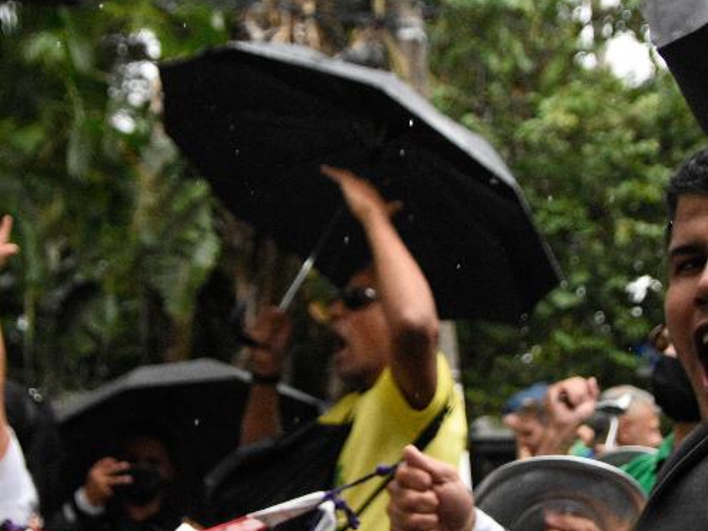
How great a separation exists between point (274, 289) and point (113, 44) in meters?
4.11

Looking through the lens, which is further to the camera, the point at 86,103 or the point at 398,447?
the point at 86,103

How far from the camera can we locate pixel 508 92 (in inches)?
576

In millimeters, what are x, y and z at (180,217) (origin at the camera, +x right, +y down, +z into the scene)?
(-1685, -465, 14570)

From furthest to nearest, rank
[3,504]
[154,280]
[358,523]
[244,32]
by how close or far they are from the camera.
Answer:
1. [154,280]
2. [244,32]
3. [3,504]
4. [358,523]

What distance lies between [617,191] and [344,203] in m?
9.07

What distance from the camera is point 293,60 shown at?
170 inches

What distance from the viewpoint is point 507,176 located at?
4.20 metres

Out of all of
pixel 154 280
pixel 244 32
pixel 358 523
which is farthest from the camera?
pixel 154 280

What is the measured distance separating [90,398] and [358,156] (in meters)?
1.61

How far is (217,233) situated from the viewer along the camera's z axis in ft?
54.7

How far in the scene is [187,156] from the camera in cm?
512

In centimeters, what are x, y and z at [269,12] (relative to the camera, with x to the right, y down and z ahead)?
(-66, -198, 1172)

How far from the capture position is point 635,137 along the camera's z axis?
47.1 ft

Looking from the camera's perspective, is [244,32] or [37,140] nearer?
[244,32]

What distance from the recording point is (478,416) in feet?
46.4

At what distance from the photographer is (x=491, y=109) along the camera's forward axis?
14660 millimetres

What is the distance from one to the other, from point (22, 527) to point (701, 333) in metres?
2.74

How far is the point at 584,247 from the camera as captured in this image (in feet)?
45.2

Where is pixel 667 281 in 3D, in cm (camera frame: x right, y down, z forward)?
(47, 2, 227)

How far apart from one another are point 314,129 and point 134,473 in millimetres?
1300

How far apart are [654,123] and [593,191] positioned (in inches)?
36.2

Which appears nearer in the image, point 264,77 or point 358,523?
point 358,523
